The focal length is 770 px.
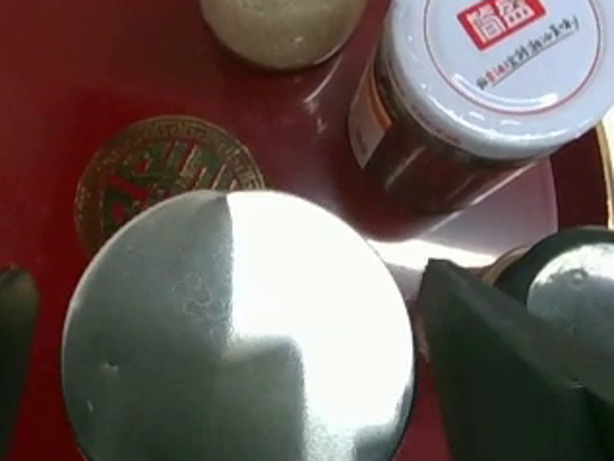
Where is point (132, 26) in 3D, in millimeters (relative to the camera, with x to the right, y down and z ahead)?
(-67, -78, 283)

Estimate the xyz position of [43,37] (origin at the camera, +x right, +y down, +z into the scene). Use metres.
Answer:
(-0.101, -0.074, 0.281)

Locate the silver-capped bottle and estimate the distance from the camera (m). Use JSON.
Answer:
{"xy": [239, 370], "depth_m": 0.121}

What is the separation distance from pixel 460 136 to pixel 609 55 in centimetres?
4.2

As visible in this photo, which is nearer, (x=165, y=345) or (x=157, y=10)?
(x=165, y=345)

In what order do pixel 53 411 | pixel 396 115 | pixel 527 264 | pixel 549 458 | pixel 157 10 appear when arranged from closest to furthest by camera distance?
pixel 549 458
pixel 527 264
pixel 396 115
pixel 53 411
pixel 157 10

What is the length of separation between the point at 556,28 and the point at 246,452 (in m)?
0.132

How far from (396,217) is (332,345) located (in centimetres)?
16.1

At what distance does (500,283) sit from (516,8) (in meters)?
0.069

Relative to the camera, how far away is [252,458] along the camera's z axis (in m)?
0.119

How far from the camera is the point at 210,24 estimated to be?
0.274m

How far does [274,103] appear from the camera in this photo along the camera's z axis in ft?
0.927

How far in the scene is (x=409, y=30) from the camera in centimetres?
18.8

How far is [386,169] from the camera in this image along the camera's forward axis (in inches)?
9.79

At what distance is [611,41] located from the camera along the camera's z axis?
0.627 ft

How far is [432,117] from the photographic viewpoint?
0.188 meters

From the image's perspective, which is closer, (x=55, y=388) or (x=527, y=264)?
(x=527, y=264)

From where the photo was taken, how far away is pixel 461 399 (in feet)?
0.421
